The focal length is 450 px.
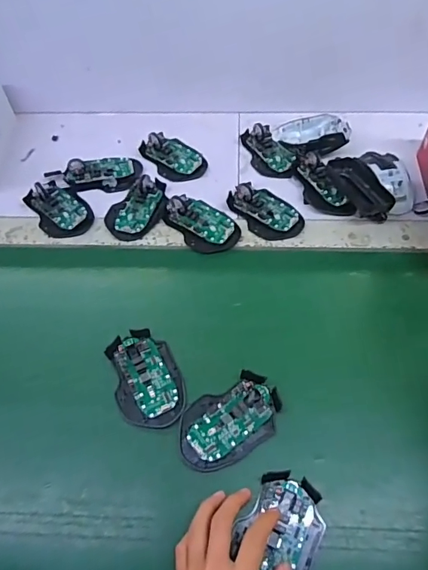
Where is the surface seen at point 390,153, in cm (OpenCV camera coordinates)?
(26.8, -19.9, 68.1)

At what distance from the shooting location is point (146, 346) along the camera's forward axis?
0.52 m

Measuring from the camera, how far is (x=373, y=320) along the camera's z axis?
1.962 ft

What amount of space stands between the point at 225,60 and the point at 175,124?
156 millimetres

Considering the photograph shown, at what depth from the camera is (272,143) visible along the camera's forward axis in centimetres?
70.3

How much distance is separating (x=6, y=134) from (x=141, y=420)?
0.55 m

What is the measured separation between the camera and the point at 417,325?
1.913 feet

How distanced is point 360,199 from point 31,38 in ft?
1.82

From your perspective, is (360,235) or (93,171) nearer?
(360,235)

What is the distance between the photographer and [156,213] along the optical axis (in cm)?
64.2

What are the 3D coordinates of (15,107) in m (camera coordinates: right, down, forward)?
(-0.341, -0.305, 0.764)

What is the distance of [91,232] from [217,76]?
394 millimetres

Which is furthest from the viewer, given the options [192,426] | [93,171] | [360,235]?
[93,171]

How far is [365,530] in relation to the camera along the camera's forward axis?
1.378 feet

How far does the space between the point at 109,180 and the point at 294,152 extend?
28.8 cm

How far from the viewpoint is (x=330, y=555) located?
1.344ft

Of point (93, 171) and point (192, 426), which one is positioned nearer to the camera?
point (192, 426)

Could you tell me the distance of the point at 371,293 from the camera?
597 mm

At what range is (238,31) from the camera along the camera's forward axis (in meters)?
0.78

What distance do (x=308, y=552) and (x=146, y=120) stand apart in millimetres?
673

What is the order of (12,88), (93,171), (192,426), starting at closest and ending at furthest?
1. (192,426)
2. (93,171)
3. (12,88)

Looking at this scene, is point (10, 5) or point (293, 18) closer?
point (10, 5)

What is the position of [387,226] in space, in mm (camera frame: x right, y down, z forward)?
(241, -82, 624)
